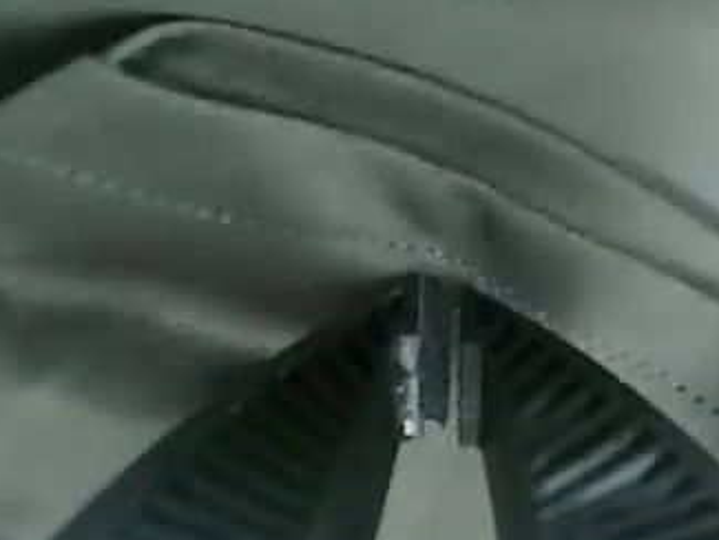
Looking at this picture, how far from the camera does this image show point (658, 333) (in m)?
0.13

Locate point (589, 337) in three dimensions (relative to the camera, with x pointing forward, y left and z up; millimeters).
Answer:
(134, -31, -9)

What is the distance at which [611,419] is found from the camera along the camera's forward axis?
0.10m

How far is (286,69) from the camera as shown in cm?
12.4

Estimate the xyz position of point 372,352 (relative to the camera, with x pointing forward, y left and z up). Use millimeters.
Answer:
(117, -2, -10)

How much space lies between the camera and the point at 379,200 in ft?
0.43

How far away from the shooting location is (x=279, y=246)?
0.14 m

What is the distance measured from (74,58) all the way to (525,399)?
7.0 cm

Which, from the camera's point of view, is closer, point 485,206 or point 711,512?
point 711,512

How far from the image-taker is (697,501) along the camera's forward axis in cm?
9.0

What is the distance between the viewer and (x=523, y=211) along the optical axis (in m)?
0.13

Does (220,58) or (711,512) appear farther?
(220,58)

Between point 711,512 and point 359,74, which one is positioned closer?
point 711,512

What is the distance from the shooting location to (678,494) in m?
0.09

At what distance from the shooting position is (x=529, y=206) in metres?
0.13

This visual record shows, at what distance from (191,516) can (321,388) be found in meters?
0.02

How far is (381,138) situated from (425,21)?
0.055 ft

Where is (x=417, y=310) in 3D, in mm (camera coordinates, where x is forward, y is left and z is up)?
(126, -7, -5)

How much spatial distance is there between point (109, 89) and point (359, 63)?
3.1 cm

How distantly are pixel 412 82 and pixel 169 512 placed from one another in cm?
5.7

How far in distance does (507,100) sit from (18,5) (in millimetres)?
60
